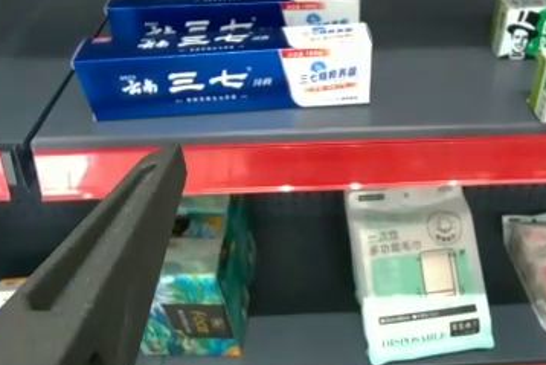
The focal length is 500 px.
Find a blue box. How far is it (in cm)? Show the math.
Position in the image: (256, 69)
Endpoints: (80, 79), (370, 64)
Size in pixels = √((370 − 80)² + (79 − 64)²) = 290 px
Actual size ≈ 22.6 cm
Distance from the camera = focal length × actual size / size in pixels = 500 × 22.6 / 290 = 39.0 cm
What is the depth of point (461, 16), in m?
0.550
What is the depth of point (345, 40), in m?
0.393
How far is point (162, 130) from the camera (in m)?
0.394
